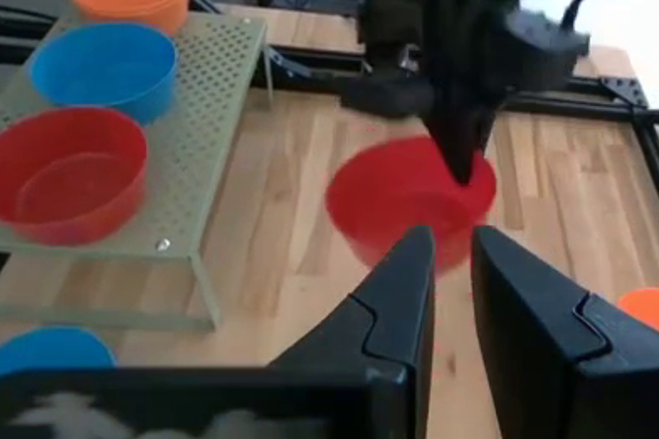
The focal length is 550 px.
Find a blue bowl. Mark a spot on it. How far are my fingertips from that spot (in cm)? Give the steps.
Where the fingertips would meet: at (465, 256), depth ≈ 10.9 cm
Blue bowl: at (106, 64), depth ≈ 52.7 cm
Ahead = object depth - fingertip depth = 52.7 - 10.9 = 41.8 cm
Right of the fingertips ≈ -30.7 cm
Down from the fingertips ≈ -11.4 cm
Distance = √(ahead² + right² + down²) = √(41.8² + (-30.7)² + (-11.4)²) = 53.1 cm
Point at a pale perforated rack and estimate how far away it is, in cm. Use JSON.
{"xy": [219, 41], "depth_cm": 59.3}
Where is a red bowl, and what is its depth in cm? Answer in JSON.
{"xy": [57, 172], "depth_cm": 44.8}
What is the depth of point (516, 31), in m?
0.327
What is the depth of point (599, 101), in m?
0.794
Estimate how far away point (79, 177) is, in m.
0.447
